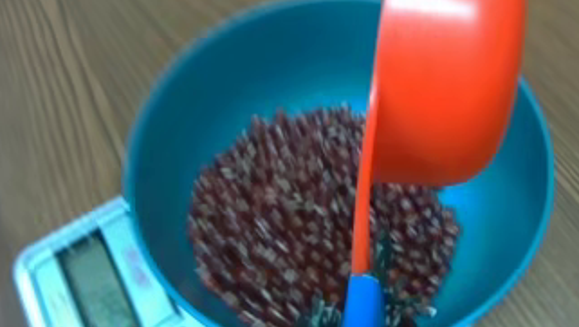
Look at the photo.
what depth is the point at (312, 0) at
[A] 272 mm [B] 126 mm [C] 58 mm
[A] 272 mm
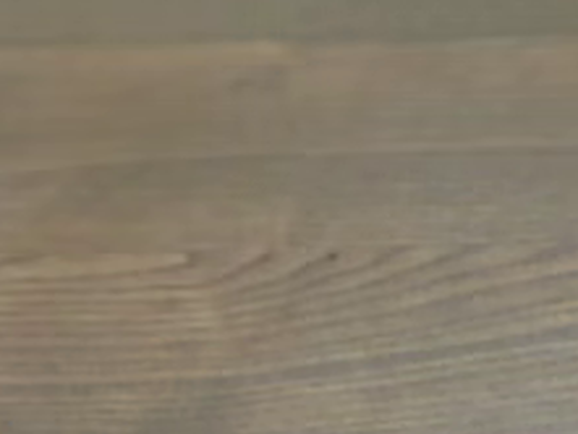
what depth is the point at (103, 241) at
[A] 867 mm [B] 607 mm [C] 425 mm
[C] 425 mm
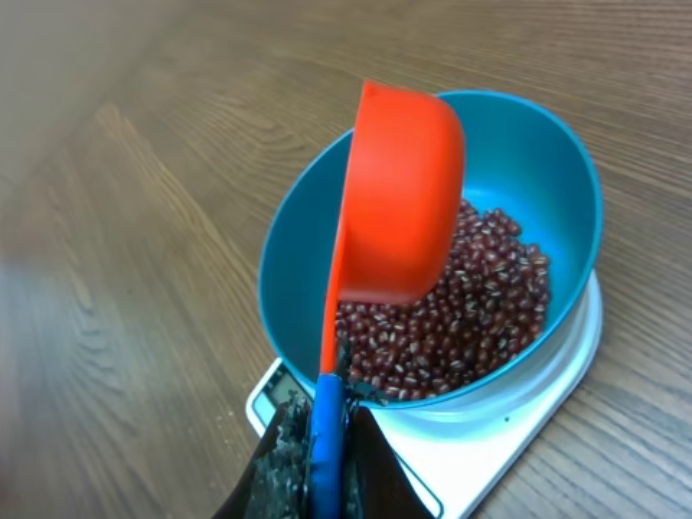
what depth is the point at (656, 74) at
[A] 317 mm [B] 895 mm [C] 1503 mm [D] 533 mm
[A] 317 mm
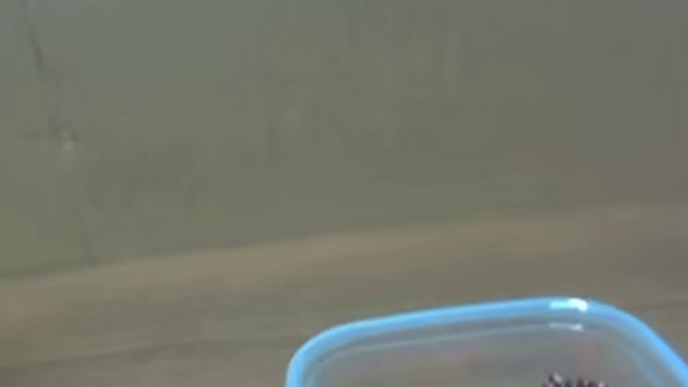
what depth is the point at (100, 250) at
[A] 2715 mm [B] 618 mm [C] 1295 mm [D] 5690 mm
[B] 618 mm
